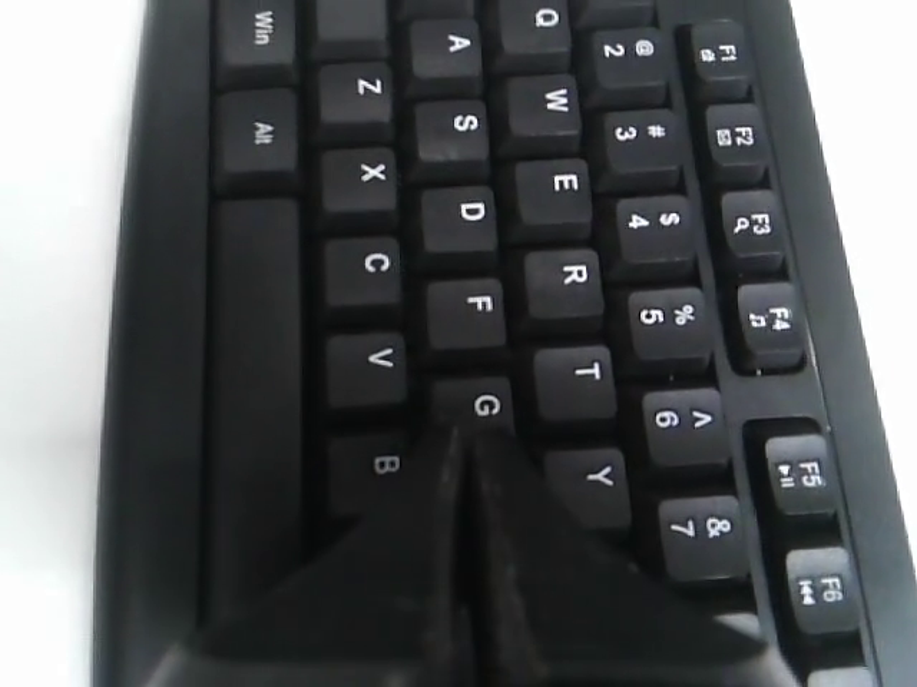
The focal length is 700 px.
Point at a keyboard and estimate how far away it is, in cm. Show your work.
Pixel: (539, 221)
Opposite edges: (112, 343), (861, 343)
Size in pixels = 861 - 112 = 749 px
True size ≈ 14.3 cm
Distance from the camera = focal length · true size / size in pixels = 700 · 14.3 / 749 = 13.4 cm
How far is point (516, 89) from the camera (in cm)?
14.4
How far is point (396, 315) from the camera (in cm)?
13.2
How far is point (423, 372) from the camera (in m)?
0.13
